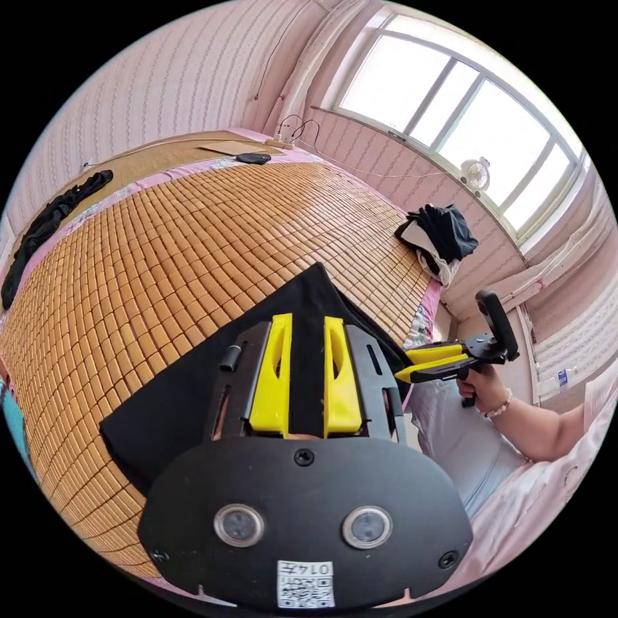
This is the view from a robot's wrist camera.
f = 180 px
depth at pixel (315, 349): 0.308 m
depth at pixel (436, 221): 0.530 m
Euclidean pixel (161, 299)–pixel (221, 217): 0.275 m
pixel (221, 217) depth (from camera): 0.410 m
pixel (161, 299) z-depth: 0.265 m
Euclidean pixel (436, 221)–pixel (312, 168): 0.699 m
